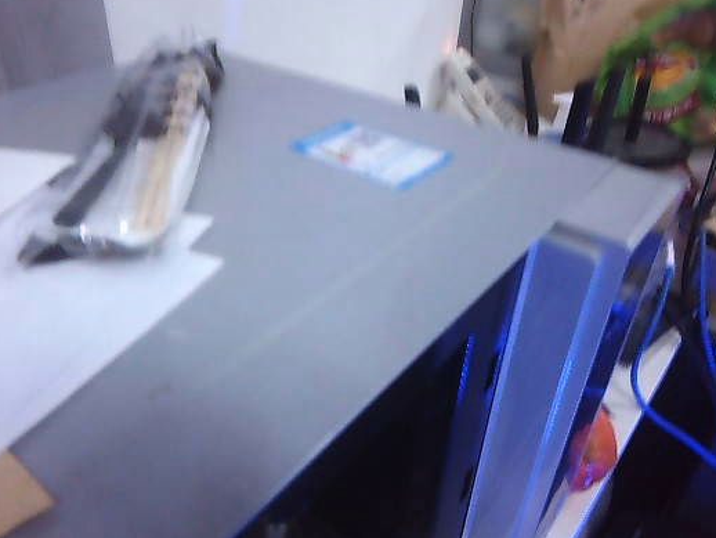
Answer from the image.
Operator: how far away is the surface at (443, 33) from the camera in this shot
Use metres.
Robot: About 0.933 metres from the camera.
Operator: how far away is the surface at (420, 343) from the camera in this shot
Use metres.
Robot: About 0.186 metres from the camera.
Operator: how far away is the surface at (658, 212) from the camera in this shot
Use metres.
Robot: About 0.270 metres from the camera.
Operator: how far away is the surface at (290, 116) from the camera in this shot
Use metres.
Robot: About 0.328 metres from the camera.
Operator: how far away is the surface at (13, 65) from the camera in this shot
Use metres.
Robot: About 0.601 metres from the camera.
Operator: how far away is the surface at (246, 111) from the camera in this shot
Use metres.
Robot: About 0.331 metres from the camera.
